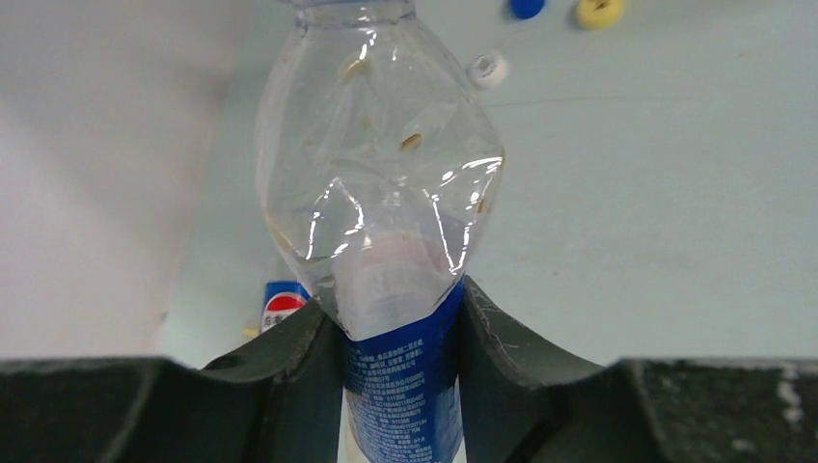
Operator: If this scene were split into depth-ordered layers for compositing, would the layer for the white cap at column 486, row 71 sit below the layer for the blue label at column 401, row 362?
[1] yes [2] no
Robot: 1
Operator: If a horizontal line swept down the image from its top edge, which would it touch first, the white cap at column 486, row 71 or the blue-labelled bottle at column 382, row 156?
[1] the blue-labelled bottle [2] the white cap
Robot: 2
